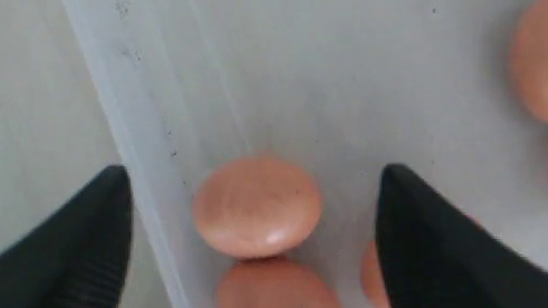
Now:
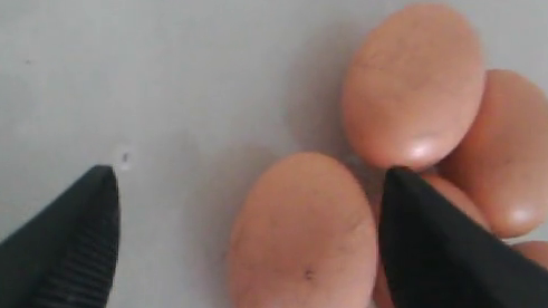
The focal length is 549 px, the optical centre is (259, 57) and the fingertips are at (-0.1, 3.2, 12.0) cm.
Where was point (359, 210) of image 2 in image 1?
out of view
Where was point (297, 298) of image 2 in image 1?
out of view
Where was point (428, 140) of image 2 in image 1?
out of view
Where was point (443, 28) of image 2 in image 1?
out of view
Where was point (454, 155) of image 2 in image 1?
out of view
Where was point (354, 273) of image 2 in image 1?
out of view
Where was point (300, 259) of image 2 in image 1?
out of view
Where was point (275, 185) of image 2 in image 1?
[538, 12]
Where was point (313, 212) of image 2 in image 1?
out of view
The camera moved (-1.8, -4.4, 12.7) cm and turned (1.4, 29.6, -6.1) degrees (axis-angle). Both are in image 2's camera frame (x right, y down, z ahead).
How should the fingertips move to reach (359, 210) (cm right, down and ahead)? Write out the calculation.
Match in image 1: out of view, so can't triangulate
Depth by eye ≈ 15.2 cm
Right of the camera = (x - centre x) × depth / focal length = (359 - 259) × 15.2 / 549 = 2.8 cm
Down from the camera = (y - centre y) × depth / focal length = (210 - 57) × 15.2 / 549 = 4.2 cm
From the fingertips = (right, down, depth) - fingertips = (2.8, 4.2, 15.2) - (-0.1, 3.2, 12.0) = (2.9, 1.0, 3.2) cm
If I closed now, would that point be between the fingertips? no
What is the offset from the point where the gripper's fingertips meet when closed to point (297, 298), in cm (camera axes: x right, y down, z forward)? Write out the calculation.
Match in image 1: out of view, so can't triangulate
Depth by eye ≈ 14.3 cm
Right of the camera = (x - centre x) × depth / focal length = (297 - 259) × 14.3 / 549 = 1.0 cm
Down from the camera = (y - centre y) × depth / focal length = (298 - 57) × 14.3 / 549 = 6.3 cm
From the fingertips = (right, down, depth) - fingertips = (1.0, 6.3, 14.3) - (-0.1, 3.2, 12.0) = (1.1, 3.1, 2.3) cm
If I closed now, would that point be between the fingertips? no
